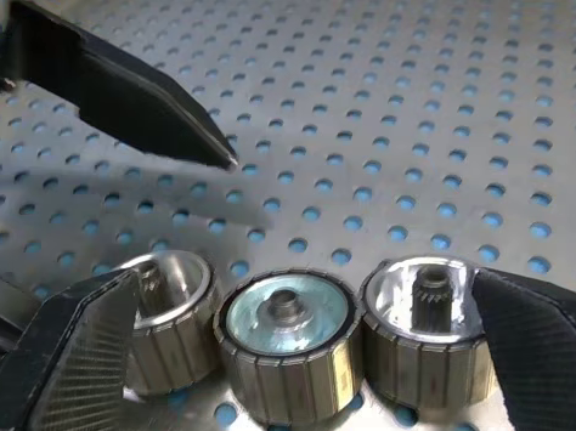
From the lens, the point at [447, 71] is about 0.23 m away.
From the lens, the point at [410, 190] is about 0.18 m away.
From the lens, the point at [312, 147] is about 0.20 m away.
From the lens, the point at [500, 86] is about 0.22 m away.
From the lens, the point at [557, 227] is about 0.16 m away.
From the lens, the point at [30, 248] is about 0.17 m away.
